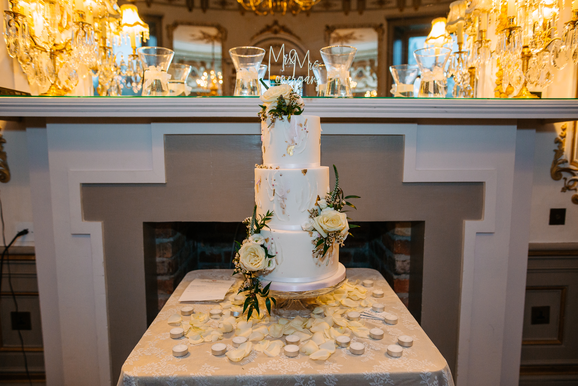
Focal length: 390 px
- Grasp planning: width of the floral arrangement on cake seen at (255, 263)?
a. 6.0 centimetres
b. 28.1 centimetres
c. 13.0 centimetres
- c
- Depth reading at the cake stand seen at (303, 297)?
a. 66.0 centimetres
b. 36.3 centimetres
c. 120.0 centimetres
- c
- length the floral arrangement on cake seen at (255, 263) please
a. 6.2 centimetres
b. 11.0 centimetres
c. 34.5 centimetres
d. 19.5 centimetres
- c
- Please estimate the real-world length of the glass vase seen at (338, 69), taking its longest visible dimension.
a. 10.8 centimetres
b. 6.0 centimetres
c. 19.4 centimetres
- c
- Which is at a greater distance from the camera, the floral arrangement on cake seen at (255, 263) or the glass vase seen at (338, 69)?
a. the floral arrangement on cake
b. the glass vase
- b
